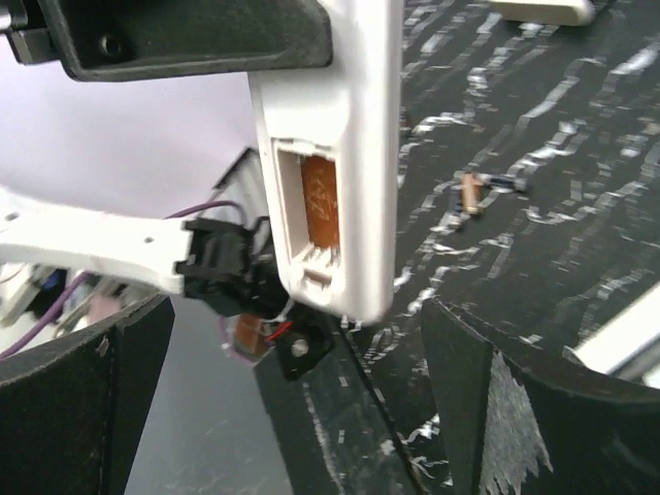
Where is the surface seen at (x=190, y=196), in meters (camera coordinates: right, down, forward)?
(-0.242, -0.088, 0.767)

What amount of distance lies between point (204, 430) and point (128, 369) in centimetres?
48.7

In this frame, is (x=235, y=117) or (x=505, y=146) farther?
(x=235, y=117)

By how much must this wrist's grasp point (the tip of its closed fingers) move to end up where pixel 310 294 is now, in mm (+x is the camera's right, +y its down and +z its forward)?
(4, 0, 33)

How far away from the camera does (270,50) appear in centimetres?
12.1

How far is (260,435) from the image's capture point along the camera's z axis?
1.581 feet

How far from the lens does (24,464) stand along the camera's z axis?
7.2 centimetres

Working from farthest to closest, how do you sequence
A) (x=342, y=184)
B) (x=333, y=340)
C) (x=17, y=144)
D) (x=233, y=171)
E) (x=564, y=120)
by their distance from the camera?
1. (x=233, y=171)
2. (x=17, y=144)
3. (x=333, y=340)
4. (x=564, y=120)
5. (x=342, y=184)

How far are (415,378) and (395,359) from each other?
2.8 cm

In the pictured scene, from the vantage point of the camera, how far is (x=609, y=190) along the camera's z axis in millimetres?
344

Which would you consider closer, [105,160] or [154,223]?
[154,223]

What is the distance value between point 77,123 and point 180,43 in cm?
59.8

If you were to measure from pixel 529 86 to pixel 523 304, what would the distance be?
21.7cm

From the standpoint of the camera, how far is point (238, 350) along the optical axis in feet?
1.845

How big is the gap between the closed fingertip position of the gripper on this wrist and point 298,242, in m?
0.033

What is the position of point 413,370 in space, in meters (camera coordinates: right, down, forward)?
(0.072, 0.108, 0.392)

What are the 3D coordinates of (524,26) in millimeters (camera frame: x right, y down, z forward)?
(200, -227, 464)

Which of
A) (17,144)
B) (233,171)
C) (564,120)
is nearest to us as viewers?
(564,120)

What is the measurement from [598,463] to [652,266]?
0.305 metres

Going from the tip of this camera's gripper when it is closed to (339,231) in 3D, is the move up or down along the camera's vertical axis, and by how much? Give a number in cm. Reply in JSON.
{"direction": "up", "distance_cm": 2.5}

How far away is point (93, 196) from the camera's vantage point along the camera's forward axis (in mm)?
701

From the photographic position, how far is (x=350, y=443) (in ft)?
1.330

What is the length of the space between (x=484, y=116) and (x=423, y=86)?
108 mm

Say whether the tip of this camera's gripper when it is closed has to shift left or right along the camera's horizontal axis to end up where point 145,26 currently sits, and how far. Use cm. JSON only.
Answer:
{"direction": "left", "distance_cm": 4.4}

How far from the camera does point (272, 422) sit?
1.568 ft

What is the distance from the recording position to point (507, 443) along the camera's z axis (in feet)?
0.278
